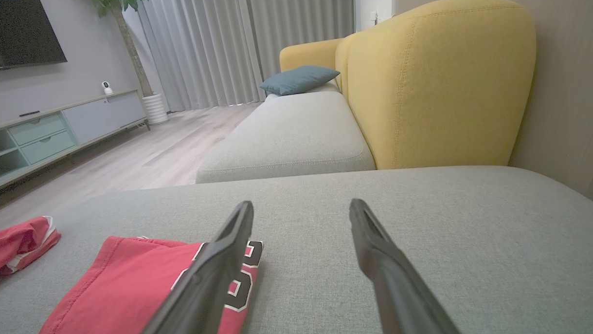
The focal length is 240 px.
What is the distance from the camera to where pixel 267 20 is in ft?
11.319

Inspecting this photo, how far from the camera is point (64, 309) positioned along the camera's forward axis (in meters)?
0.233

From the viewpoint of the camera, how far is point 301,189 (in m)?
0.457

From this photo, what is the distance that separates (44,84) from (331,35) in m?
3.260

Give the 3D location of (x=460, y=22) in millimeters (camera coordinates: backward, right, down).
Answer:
(-479, 323, -284)

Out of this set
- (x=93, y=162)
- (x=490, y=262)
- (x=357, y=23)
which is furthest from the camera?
(x=357, y=23)

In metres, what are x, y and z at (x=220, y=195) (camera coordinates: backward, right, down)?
(-0.485, -0.156, 0.058)

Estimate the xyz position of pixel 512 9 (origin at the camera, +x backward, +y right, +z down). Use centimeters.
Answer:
(-46.9, 42.4, -31.1)

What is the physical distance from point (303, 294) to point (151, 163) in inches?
79.02

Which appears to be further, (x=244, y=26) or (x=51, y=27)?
(x=244, y=26)

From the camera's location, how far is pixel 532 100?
518 mm

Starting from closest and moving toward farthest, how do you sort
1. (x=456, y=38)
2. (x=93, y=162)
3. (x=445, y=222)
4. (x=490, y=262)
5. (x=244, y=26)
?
(x=490, y=262) → (x=445, y=222) → (x=456, y=38) → (x=93, y=162) → (x=244, y=26)

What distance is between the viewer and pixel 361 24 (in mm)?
2746

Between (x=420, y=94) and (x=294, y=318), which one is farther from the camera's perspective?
(x=420, y=94)

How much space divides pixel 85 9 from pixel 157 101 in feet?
3.820

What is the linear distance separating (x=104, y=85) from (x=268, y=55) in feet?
6.879

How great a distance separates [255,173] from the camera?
70.7 cm

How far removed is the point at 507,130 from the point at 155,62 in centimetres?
445.1

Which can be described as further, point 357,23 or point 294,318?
point 357,23

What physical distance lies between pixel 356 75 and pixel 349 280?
106.6cm

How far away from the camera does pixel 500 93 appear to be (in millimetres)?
509

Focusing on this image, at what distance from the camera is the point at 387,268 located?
0.235 ft

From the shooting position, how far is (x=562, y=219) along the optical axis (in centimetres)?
30.2
